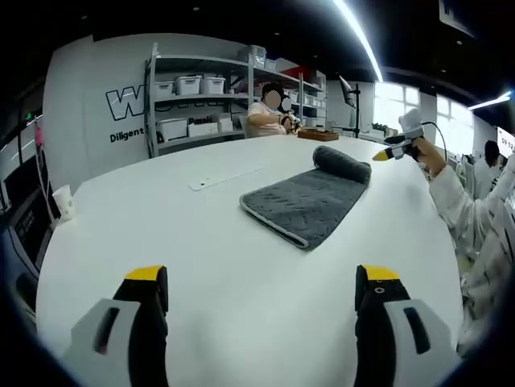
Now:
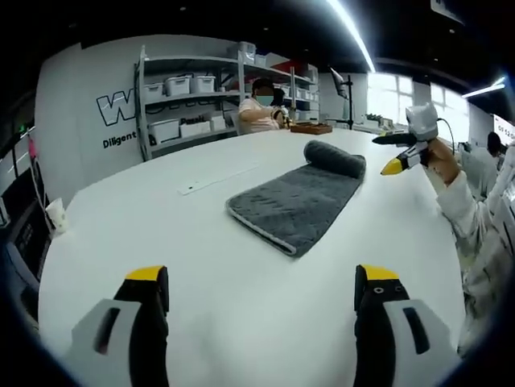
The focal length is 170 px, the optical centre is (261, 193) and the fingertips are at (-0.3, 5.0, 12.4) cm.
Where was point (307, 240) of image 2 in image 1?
[317, 235]
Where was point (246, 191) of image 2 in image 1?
[259, 189]
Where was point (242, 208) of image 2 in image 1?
[256, 204]
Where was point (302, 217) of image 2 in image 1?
[312, 215]
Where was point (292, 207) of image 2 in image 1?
[303, 206]
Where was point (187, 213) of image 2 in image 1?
[199, 207]
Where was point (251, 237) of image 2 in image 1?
[264, 231]
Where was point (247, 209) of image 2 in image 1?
[260, 205]
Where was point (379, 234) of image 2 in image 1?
[382, 234]
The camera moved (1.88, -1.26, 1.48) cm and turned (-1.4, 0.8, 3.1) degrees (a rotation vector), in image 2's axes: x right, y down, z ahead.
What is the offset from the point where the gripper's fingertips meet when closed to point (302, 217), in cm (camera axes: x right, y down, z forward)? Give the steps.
Same point in image 1: (312, 215)
Lens distortion: small
With the camera's turn undone = (312, 215) rotated by (1.4, -0.8, -3.1) degrees = (310, 208)
Disparity in y = 208 − 217 = -9 px, too small to triangulate
Depth by eye ≈ 26.1 cm
Right of the camera ≈ 6.5 cm
Down from the camera ≈ 3.8 cm
Offset = (right, down, depth) − fingertips = (6.5, 3.8, 26.1) − (-0.3, 5.0, 12.4) = (6.8, -1.2, 13.7) cm
Between the fingers? no
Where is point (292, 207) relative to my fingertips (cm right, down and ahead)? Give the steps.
Same point in image 1: (303, 206)
Lens distortion: small
With the camera's turn undone = (303, 206) rotated by (1.4, -0.8, -3.1) degrees = (301, 200)
Disparity in x = 301 − 292 = 9 px, too small to triangulate
Depth by eye ≈ 28.8 cm
Right of the camera ≈ 5.4 cm
Down from the camera ≈ 2.5 cm
Offset = (right, down, depth) − fingertips = (5.4, 2.5, 28.8) − (-0.3, 5.0, 12.4) = (5.7, -2.5, 16.4) cm
Between the fingers? no
